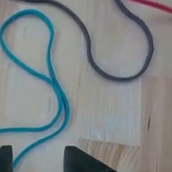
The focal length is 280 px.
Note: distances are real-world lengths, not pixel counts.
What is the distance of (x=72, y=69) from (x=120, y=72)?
3.2 centimetres

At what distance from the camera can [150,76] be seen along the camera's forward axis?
201 millimetres

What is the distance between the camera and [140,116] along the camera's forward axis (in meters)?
0.19

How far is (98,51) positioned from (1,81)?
6.8 centimetres

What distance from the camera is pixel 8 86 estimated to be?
0.566ft

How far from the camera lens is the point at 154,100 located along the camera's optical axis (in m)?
0.20

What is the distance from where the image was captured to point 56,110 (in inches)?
6.95

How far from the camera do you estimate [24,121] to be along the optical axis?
0.17m

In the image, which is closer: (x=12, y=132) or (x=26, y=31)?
(x=12, y=132)

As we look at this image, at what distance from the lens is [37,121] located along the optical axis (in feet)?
0.56

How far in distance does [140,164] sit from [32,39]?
0.346ft

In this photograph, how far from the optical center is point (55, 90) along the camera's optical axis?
0.18 meters

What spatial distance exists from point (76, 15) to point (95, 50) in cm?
2.7

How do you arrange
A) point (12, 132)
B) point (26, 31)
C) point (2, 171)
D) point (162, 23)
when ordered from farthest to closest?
point (162, 23)
point (26, 31)
point (12, 132)
point (2, 171)

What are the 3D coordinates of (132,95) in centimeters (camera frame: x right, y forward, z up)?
(2.8, 19.4, -0.6)

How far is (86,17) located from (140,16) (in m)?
0.04

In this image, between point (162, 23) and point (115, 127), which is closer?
point (115, 127)

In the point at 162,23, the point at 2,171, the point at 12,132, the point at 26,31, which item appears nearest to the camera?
the point at 2,171

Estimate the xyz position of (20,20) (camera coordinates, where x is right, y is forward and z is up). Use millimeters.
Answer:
(-45, 190, 46)

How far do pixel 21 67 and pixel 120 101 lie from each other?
0.07 m

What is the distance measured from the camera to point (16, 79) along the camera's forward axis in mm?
176

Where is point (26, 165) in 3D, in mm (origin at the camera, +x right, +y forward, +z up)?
(-35, 160, -48)

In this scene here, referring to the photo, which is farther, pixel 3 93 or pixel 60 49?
pixel 60 49
